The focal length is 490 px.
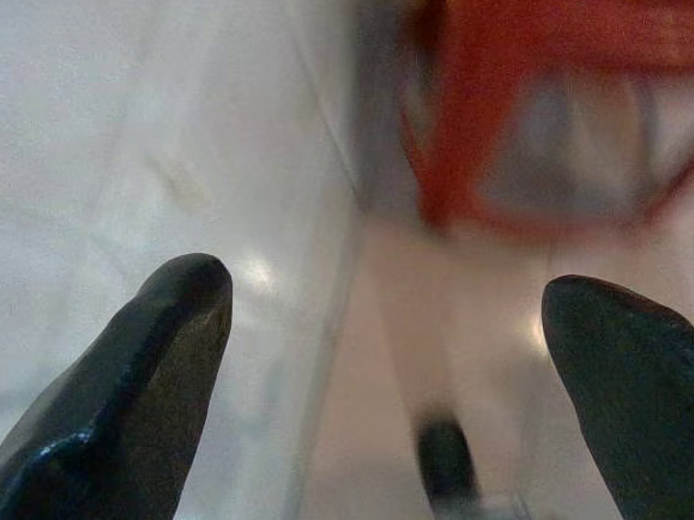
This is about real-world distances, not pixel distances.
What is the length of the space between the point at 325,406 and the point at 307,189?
0.35 m

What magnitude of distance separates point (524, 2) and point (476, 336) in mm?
460

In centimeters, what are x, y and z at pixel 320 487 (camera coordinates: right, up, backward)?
(-3.5, -30.4, -65.5)

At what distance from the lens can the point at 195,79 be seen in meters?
0.24

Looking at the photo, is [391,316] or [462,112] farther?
[391,316]

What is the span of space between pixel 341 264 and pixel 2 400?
44.3cm

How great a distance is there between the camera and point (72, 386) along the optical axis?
6.2 cm

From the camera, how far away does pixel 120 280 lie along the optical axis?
0.22 m

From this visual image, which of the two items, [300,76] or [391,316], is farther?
[391,316]

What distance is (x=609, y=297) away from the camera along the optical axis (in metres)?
0.08

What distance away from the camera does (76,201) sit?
18.5cm

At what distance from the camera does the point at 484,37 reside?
32.9cm

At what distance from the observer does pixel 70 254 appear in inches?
7.37

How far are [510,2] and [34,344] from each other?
305mm

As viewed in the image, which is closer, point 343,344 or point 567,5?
point 567,5

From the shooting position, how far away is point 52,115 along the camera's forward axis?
169 millimetres

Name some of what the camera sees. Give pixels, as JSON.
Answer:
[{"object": "red stool", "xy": [572, 101]}]

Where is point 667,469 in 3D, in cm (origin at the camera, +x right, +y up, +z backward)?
(4.3, -2.8, -6.5)
